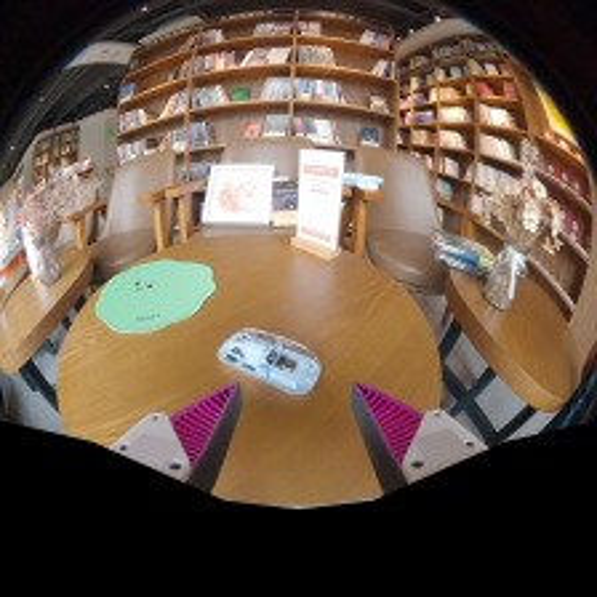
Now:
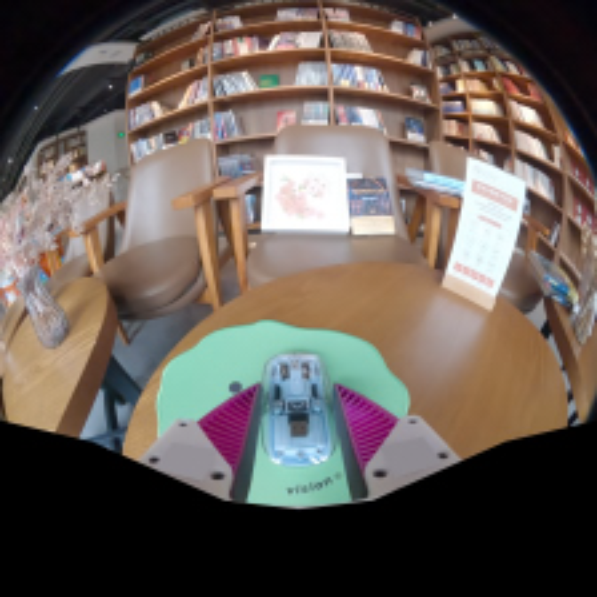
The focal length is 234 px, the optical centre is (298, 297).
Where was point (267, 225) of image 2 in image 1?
[207, 218]
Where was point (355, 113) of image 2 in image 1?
[312, 124]
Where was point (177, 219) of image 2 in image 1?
[145, 214]
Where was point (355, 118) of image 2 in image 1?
[311, 129]
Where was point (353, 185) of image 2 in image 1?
[278, 186]
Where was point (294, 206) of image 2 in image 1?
[229, 204]
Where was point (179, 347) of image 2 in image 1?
[121, 272]
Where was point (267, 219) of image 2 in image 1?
[208, 214]
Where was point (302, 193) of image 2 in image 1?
[237, 193]
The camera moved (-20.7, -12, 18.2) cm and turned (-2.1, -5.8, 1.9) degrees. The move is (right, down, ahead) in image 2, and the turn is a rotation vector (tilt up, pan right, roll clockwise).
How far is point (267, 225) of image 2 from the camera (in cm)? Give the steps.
In image 1: (207, 218)
Lens distortion: too large to triangulate
Depth by eye ≈ 76.0 cm
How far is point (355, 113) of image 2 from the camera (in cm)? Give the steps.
In image 1: (312, 124)
Lens distortion: too large to triangulate
Depth by eye ≈ 123.8 cm
